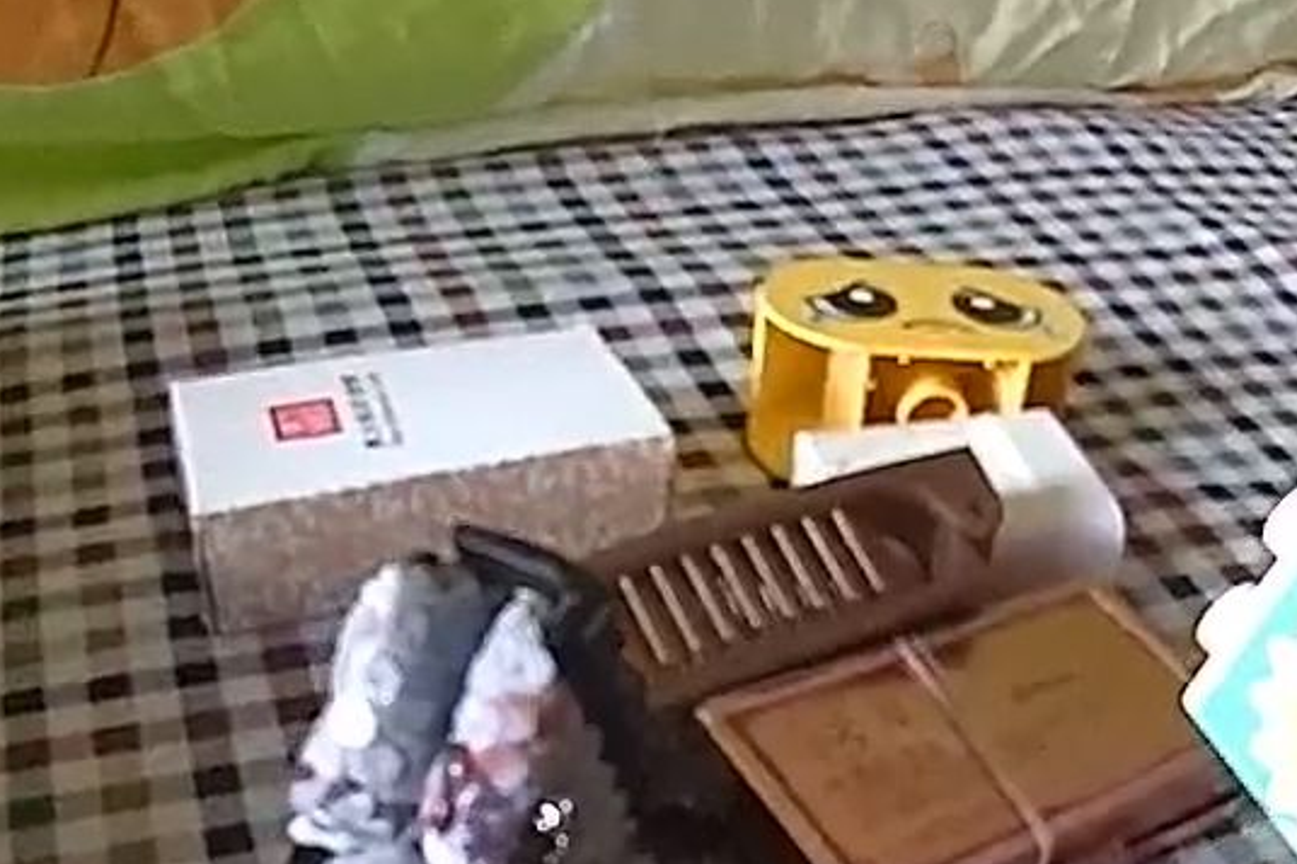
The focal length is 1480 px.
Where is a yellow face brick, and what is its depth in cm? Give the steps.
Pixel: (915, 361)
Edge pixels: (748, 365), (1078, 365)
Apparent size = 1078 - 748 = 330 px
Physical size ~ 6.1 cm
Distance = focal length * physical size / apparent size = 1480 * 6.1 / 330 = 27.4 cm
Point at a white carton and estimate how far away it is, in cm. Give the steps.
Pixel: (410, 470)
Edge pixels: (189, 518), (671, 437)
Apparent size = sqrt((671 - 189)**2 + (518 - 437)**2) = 489 px
Physical size ~ 7.7 cm
Distance = focal length * physical size / apparent size = 1480 * 7.7 / 489 = 23.3 cm
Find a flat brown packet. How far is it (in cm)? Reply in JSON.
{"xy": [964, 761], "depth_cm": 19.1}
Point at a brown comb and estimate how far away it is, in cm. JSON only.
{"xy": [806, 567], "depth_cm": 20.8}
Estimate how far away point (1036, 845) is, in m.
0.180
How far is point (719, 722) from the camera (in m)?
0.196
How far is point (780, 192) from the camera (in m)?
0.376
